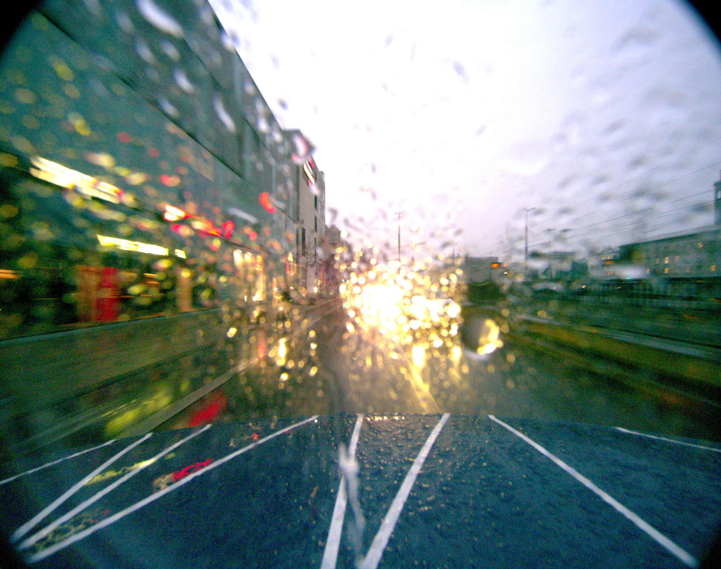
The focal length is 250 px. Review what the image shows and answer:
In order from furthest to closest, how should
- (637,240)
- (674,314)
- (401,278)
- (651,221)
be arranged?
(401,278)
(637,240)
(651,221)
(674,314)

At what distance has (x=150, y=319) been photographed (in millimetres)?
10559

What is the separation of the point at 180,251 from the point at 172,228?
1.10 m

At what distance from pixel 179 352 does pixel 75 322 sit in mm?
8734

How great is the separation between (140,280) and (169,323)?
2192 millimetres

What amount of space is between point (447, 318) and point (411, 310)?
136 centimetres

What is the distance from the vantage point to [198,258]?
523 inches

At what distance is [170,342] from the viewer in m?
7.69

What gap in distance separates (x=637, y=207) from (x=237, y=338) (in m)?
16.6

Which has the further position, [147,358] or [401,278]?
[401,278]

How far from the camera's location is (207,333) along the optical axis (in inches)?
356

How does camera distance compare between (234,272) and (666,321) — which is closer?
(666,321)

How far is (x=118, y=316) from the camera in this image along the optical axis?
1208 cm

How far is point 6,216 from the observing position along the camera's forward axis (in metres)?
3.39

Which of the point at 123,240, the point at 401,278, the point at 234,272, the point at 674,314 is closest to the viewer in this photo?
the point at 674,314

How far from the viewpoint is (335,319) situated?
1221cm

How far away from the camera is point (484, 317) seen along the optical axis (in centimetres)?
926

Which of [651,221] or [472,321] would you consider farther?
[651,221]

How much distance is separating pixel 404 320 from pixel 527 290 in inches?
167

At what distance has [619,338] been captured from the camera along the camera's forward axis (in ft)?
33.2

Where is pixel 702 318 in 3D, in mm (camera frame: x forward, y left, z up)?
(7634, -10259, -949)

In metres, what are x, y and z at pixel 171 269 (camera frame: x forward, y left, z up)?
(11.71, 8.82, 0.82)

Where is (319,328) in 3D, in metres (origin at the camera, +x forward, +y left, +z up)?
(10.09, 1.69, -1.65)
